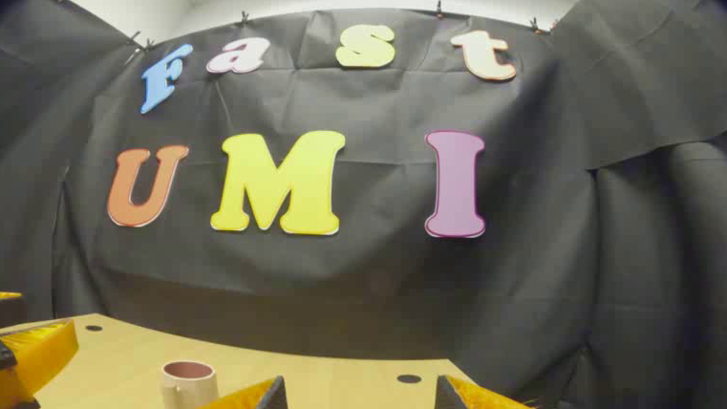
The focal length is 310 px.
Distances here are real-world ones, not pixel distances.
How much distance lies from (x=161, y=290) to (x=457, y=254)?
833mm

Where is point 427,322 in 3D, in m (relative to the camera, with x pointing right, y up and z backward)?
(0.162, -0.332, -0.707)

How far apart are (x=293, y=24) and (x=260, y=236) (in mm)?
1020

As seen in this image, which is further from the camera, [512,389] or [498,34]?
[498,34]

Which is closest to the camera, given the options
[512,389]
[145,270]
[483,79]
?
[512,389]

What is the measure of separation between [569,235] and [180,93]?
1451mm

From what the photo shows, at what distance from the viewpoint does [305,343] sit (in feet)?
2.303

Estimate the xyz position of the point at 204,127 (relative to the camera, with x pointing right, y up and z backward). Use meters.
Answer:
(-0.539, 0.317, -0.928)

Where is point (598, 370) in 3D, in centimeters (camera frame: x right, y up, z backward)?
(60.6, -44.8, -49.3)

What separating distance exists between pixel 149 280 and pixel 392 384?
2.468 feet

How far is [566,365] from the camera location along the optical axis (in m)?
0.577

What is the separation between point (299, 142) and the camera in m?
0.874

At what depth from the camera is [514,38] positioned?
0.930 metres

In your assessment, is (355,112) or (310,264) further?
(355,112)

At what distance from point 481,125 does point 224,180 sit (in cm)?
76.1

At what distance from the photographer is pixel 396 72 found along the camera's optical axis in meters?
0.953

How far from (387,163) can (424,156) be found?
0.337 feet

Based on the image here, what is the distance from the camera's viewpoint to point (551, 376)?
0.581 metres

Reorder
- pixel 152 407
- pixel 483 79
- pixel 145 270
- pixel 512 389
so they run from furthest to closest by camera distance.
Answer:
pixel 483 79
pixel 145 270
pixel 512 389
pixel 152 407

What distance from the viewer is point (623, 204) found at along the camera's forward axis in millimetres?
575

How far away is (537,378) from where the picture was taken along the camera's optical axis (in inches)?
23.13

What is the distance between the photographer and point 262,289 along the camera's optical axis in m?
0.727

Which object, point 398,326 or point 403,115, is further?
point 403,115
